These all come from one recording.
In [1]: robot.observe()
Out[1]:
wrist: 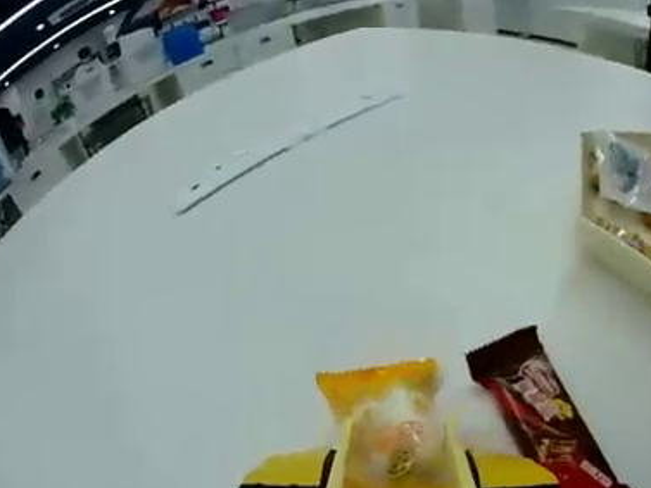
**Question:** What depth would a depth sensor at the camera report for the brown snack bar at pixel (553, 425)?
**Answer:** 102 millimeters

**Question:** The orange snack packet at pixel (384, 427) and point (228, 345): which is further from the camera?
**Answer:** point (228, 345)

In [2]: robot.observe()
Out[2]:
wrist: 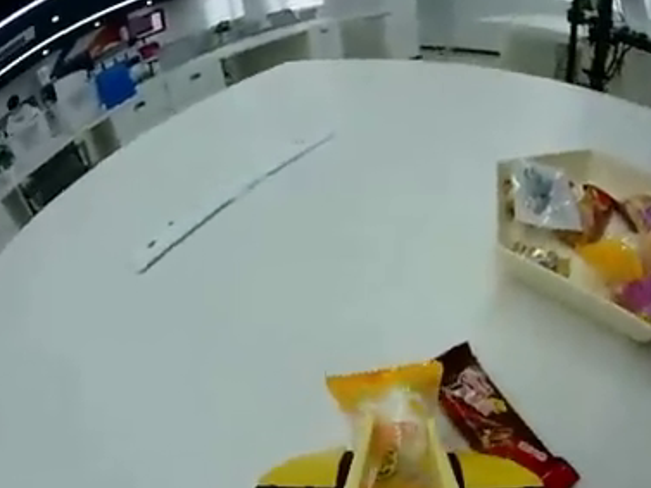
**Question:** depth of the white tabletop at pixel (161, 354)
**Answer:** 244 millimeters

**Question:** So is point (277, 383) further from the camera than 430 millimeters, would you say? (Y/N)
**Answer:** N

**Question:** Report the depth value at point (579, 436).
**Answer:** 131 millimeters

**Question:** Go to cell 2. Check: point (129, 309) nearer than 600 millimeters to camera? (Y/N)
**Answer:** Y

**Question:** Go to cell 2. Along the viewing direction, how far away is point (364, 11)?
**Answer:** 3685 millimeters

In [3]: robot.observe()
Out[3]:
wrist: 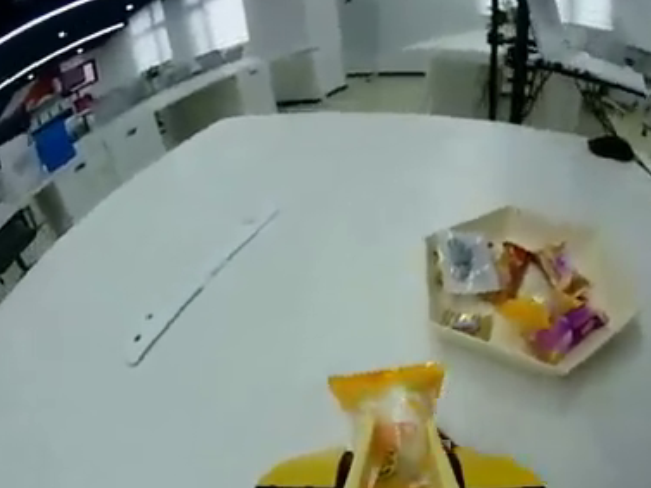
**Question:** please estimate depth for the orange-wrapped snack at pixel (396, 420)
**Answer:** 120 millimeters

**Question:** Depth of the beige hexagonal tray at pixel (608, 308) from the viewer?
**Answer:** 262 millimeters

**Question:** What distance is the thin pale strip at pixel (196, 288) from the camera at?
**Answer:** 433 millimeters

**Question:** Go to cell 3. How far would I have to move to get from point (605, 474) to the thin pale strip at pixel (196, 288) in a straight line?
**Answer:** 459 millimeters

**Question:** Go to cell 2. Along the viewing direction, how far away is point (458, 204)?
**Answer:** 301 millimeters

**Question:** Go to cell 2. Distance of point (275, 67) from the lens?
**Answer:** 1054 millimeters

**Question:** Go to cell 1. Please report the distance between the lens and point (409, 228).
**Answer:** 225 millimeters

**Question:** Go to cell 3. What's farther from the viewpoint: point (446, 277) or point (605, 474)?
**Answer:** point (446, 277)

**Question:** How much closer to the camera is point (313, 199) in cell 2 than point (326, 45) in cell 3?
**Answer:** 3673 millimeters

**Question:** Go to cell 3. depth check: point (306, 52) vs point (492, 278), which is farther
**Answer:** point (306, 52)

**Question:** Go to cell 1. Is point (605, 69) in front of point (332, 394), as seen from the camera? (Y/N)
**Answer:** N

